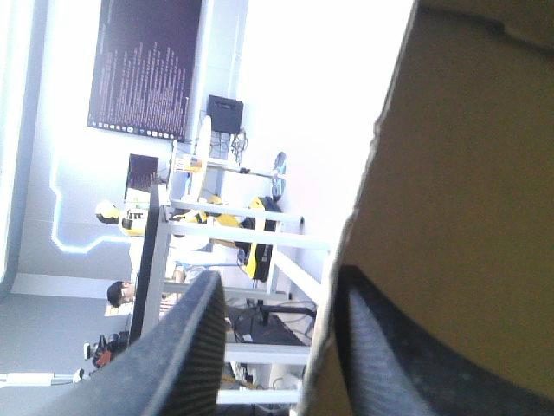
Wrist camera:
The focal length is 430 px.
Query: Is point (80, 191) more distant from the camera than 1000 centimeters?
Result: no
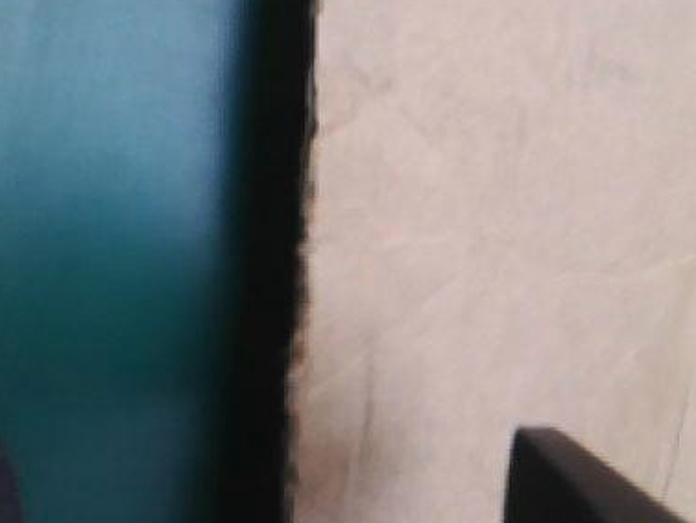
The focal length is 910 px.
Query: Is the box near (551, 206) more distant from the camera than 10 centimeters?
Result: yes
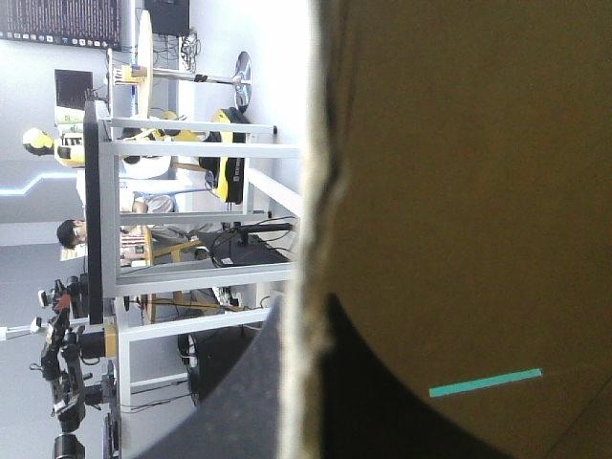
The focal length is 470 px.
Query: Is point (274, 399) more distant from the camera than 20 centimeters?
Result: no
